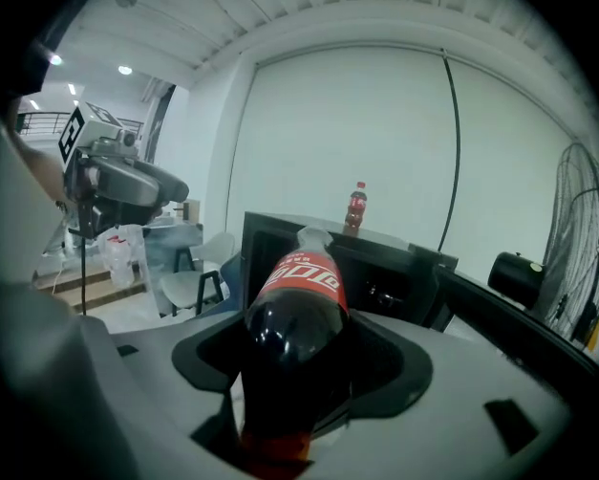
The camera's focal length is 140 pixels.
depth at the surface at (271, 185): 107 cm
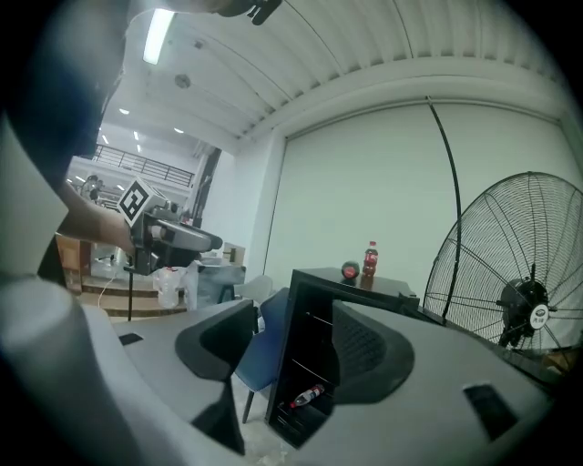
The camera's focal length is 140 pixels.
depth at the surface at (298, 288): 45 cm
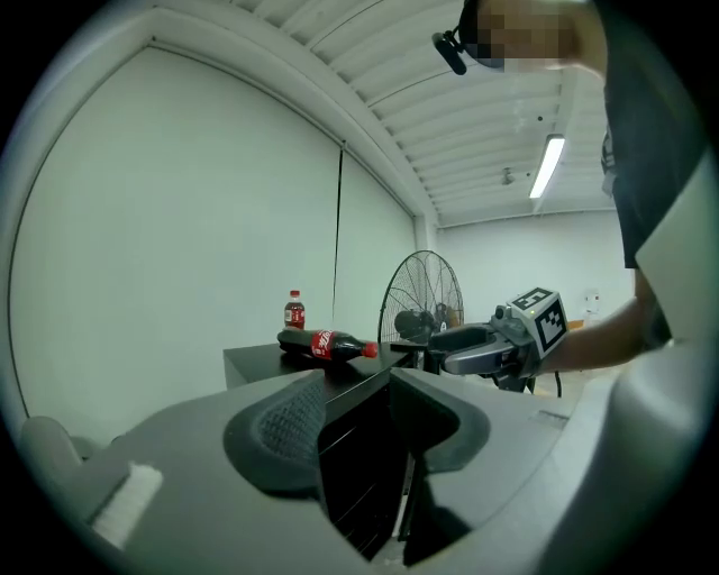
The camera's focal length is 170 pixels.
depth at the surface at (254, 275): 73 cm
